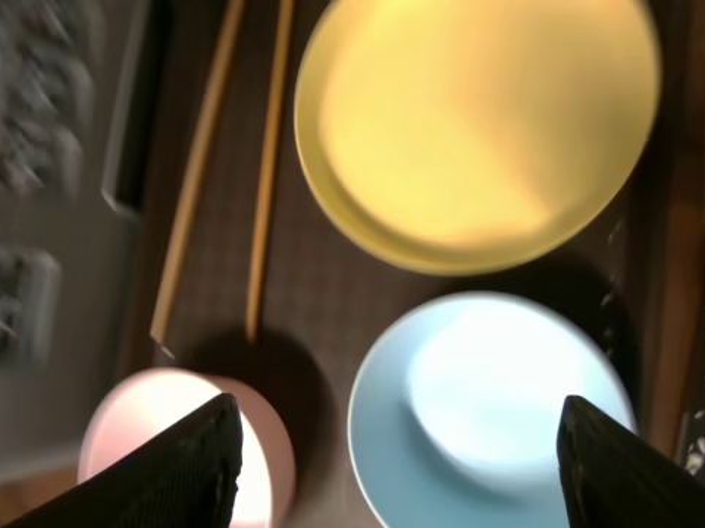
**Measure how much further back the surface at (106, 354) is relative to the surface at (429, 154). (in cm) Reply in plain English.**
Behind the surface at (429, 154), at a greater camera distance, sits the surface at (106, 354), by 5.6 cm.

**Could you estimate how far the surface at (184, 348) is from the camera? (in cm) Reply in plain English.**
Along the camera's viewing axis, the surface at (184, 348) is 31.1 cm out.

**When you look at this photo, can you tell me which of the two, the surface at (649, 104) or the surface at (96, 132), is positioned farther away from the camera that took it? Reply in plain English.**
Of the two, the surface at (649, 104) and the surface at (96, 132), the farther is the surface at (96, 132).

